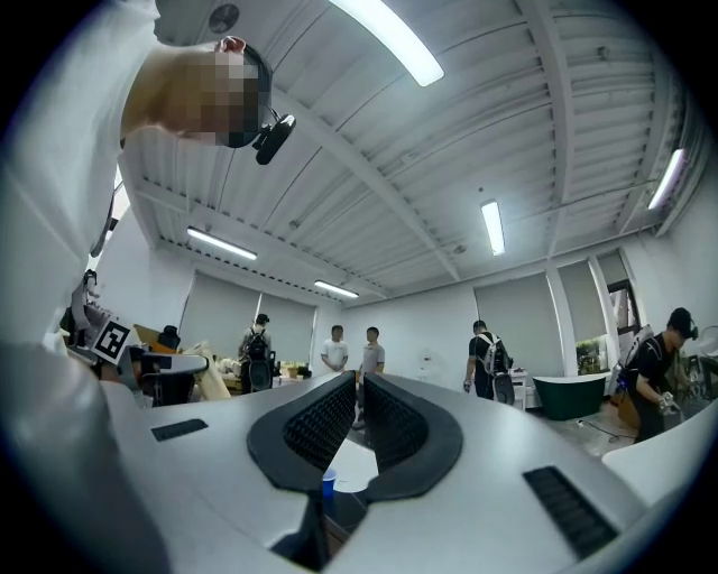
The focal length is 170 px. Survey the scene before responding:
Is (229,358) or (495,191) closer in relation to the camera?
(495,191)

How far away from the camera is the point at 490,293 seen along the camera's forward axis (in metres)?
2.97

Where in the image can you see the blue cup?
[330, 485]

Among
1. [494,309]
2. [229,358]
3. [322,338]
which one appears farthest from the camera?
[322,338]

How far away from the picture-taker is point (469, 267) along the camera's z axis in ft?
10.30

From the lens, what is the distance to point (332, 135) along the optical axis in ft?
3.68

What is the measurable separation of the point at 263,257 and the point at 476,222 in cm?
378.2

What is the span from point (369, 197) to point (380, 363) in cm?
218.7

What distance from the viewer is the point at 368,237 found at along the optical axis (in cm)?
253.8

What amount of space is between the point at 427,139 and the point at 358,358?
4869mm

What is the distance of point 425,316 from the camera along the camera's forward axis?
376.2 centimetres

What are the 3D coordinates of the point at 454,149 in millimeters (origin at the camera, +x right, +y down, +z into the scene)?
(872, -1279, 1211)

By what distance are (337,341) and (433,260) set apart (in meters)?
2.30

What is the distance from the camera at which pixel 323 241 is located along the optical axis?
8.774ft

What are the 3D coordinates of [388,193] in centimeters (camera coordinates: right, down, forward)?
(27.8, -95.3, 160.0)

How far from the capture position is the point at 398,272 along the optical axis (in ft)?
11.69

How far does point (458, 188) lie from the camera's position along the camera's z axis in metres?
1.61

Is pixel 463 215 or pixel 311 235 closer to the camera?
pixel 463 215
